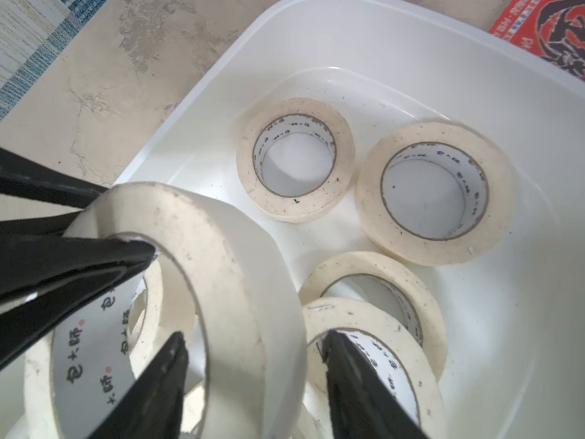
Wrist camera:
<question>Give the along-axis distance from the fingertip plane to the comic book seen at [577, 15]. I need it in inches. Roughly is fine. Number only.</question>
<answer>10</answer>
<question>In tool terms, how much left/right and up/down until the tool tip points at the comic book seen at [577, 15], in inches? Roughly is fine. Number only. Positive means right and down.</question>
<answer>(12, -5)</answer>
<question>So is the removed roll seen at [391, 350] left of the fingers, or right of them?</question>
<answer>right</answer>
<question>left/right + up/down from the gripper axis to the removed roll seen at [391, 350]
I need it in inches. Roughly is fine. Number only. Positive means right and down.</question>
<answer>(3, 3)</answer>
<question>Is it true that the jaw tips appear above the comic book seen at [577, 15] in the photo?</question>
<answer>no</answer>
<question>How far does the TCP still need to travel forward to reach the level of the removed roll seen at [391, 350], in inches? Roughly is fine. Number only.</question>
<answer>2</answer>
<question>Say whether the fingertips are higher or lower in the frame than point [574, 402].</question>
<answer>higher</answer>
